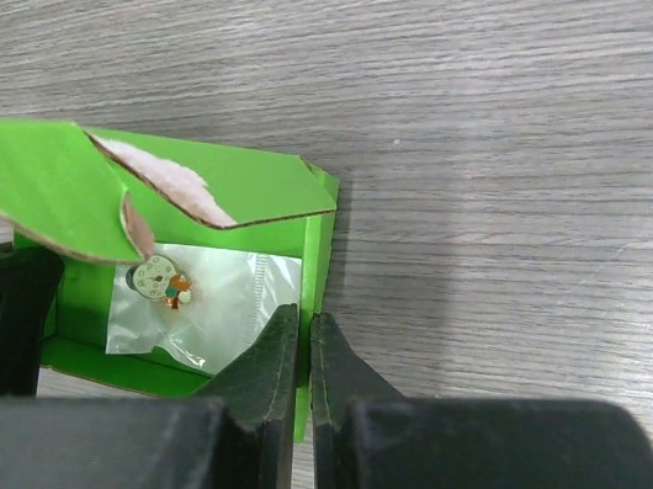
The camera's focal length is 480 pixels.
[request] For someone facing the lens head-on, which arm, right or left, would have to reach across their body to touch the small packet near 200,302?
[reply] left
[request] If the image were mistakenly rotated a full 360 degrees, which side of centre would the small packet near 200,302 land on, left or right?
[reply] left
